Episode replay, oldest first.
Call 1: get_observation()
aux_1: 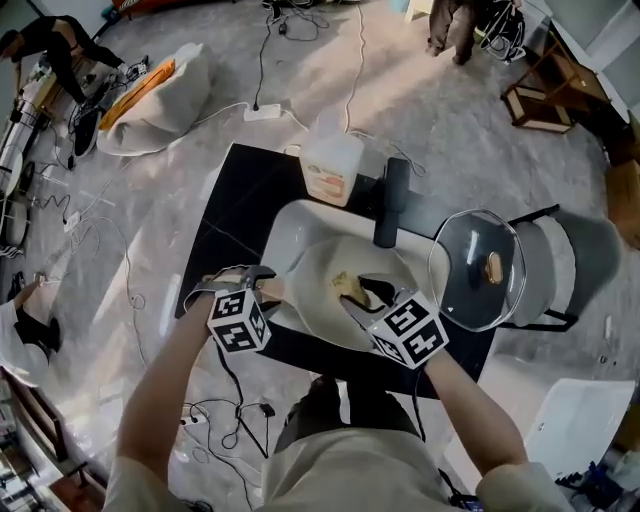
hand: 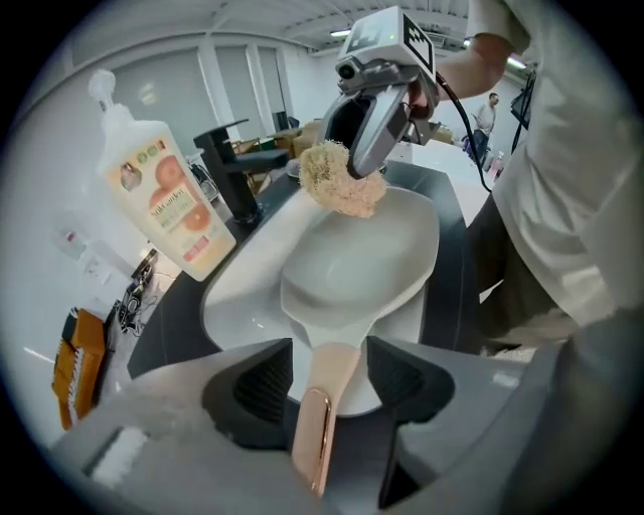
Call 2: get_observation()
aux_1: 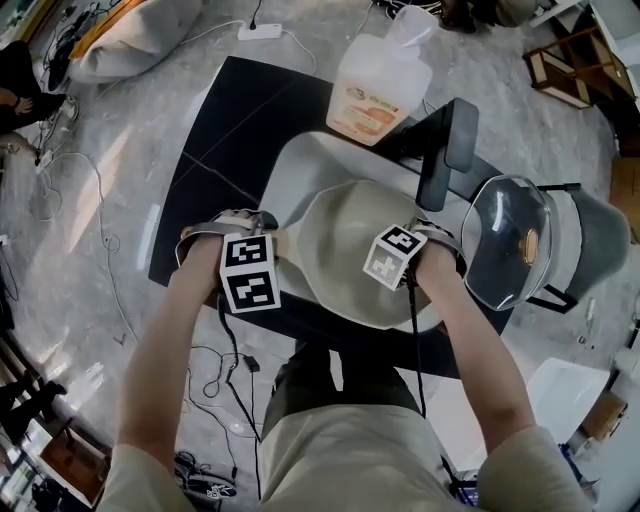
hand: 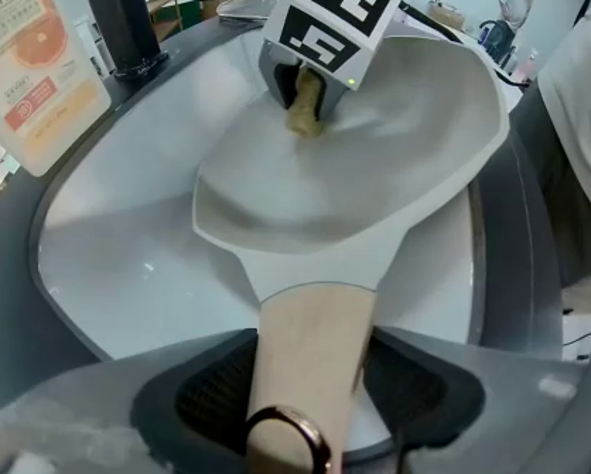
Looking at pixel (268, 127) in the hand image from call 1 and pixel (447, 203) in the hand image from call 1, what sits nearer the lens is pixel (447, 203) in the hand image from call 1.
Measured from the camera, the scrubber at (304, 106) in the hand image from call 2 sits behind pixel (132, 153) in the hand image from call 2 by 8.2 centimeters.
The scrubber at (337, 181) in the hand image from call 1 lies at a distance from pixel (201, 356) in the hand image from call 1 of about 25.3 centimeters.
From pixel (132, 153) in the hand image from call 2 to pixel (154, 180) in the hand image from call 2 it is 3.7 centimeters.
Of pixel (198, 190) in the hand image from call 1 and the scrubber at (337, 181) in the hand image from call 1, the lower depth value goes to the scrubber at (337, 181) in the hand image from call 1.
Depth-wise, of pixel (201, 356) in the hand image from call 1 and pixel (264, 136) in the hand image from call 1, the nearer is pixel (201, 356) in the hand image from call 1.
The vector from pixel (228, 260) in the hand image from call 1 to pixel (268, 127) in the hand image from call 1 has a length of 371.1 centimeters.
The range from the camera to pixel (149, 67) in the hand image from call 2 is 16.0 centimeters.
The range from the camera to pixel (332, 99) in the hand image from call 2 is 21.4 centimeters.
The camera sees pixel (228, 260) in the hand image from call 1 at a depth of 22.3 centimeters.
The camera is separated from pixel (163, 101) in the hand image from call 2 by 17.2 centimeters.
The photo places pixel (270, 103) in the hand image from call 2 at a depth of 28.0 centimeters.
